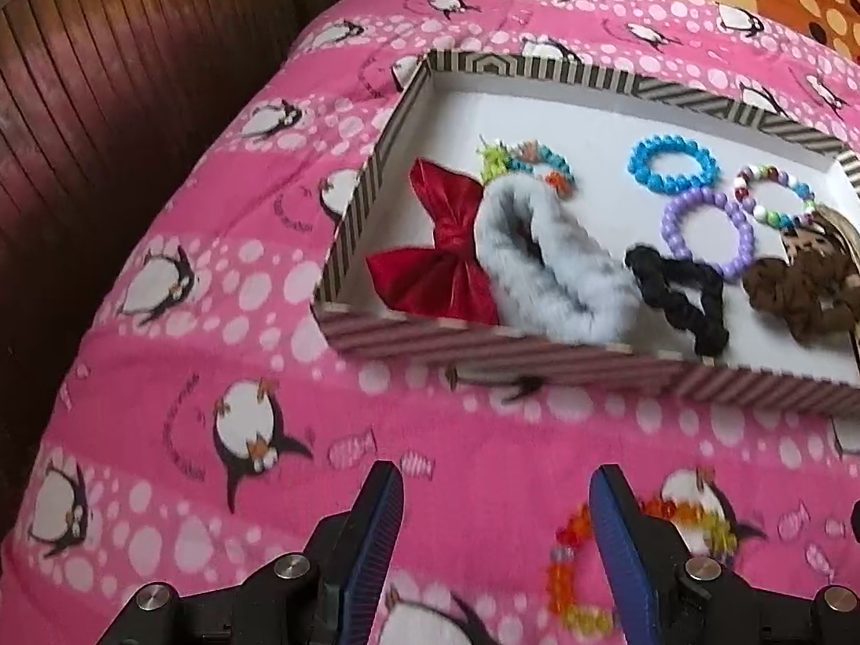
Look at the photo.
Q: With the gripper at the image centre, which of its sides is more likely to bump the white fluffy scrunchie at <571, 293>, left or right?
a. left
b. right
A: b
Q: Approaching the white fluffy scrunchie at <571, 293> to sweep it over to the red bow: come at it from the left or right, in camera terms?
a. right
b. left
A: a
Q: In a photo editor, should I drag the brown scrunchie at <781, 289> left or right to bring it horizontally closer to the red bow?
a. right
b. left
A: b
